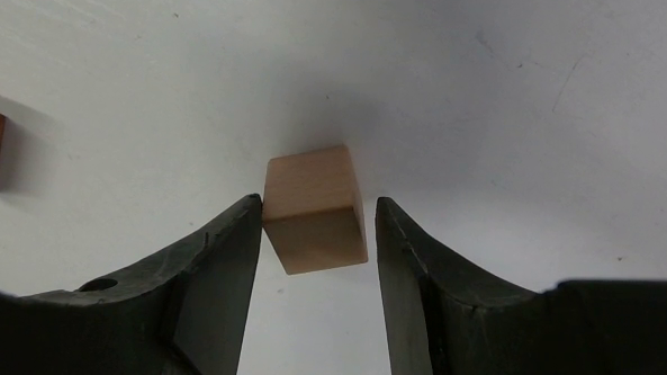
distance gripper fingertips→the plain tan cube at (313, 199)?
Roughly 1.0 centimetres.

